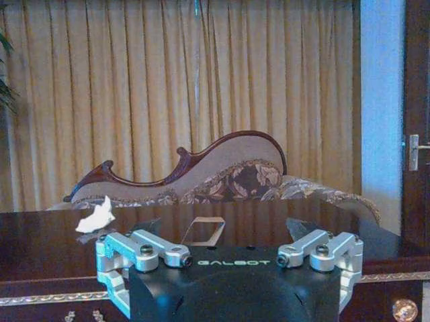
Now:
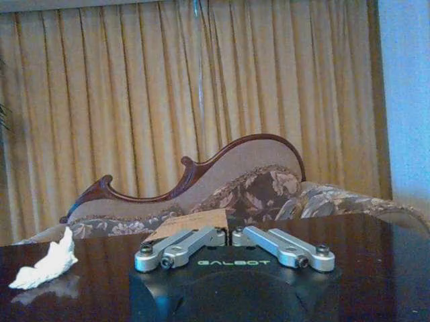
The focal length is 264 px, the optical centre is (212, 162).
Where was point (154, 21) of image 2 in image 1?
[157, 18]
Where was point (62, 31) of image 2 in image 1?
[68, 22]
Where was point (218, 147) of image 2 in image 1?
[210, 140]
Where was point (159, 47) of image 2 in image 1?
[160, 44]
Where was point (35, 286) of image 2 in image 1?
[90, 232]
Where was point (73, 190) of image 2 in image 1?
[73, 173]
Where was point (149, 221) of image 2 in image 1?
[146, 203]
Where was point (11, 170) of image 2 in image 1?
[14, 150]
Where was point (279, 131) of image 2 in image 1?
[266, 129]
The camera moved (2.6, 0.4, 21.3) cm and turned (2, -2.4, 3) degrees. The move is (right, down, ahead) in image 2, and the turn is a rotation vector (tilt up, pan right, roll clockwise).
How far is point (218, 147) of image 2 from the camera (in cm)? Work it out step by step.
Match in image 1: (210, 140)
Lens distortion: small
Corrected for the turn = (210, 140) rotated by (-2, 2.4, -3) degrees = (220, 149)
Shift in x = 220 − 218 = 2 px, too small to triangulate
Estimated depth ≈ 232.8 cm
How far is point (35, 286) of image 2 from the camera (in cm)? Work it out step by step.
Match in image 1: (90, 232)
Lens distortion: small
Corrected for the turn = (90, 232) rotated by (-2, 2.4, -3) degrees = (106, 247)
Shift in x = 106 − 35 = 71 px
Pixels from centre = 106 − 212 = -106 px
Depth = (focal length × move right − pixels from centre × move ahead) ÷ shift = (264 × 2.6 − (-106) × 21.3) ÷ 71 = (686.4 − (-2257.8)) ÷ 71 = 2944.2 ÷ 71 = 41.5 cm
